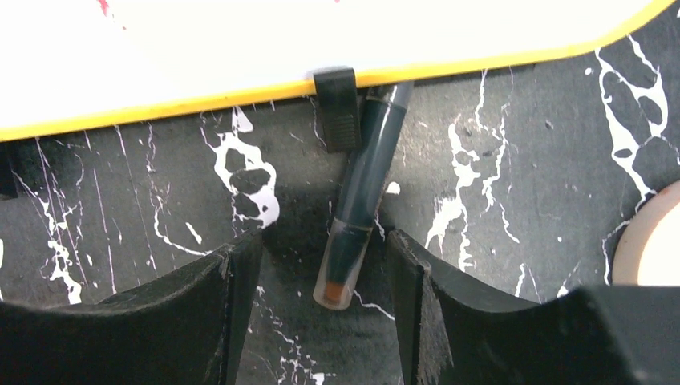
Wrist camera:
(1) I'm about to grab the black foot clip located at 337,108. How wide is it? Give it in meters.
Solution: About 0.013 m
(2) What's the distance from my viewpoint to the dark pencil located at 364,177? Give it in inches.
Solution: About 5.4 in
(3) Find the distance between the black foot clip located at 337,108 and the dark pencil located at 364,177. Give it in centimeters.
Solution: About 3.1 cm
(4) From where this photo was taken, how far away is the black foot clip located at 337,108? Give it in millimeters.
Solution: About 118 mm
